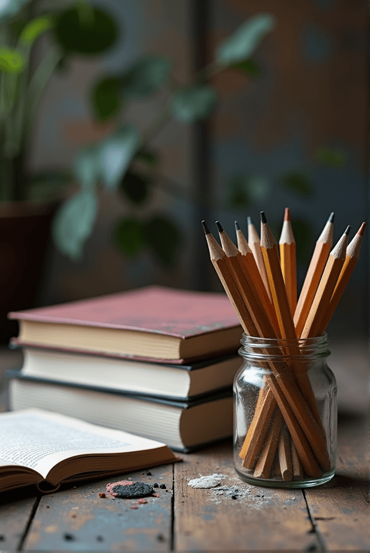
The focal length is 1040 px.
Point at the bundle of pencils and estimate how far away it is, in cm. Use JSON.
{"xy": [283, 320], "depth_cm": 65.6}
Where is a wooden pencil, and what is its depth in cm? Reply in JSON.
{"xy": [279, 383], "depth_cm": 65.1}
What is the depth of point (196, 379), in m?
0.739
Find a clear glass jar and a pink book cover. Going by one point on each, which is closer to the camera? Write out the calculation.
Clear glass jar: at (284, 413), depth ≈ 64.8 cm
Pink book cover: at (143, 312), depth ≈ 82.8 cm
Comparison: 64.8 < 82.8
Closer: clear glass jar
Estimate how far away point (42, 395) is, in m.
0.829
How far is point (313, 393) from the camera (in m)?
0.659
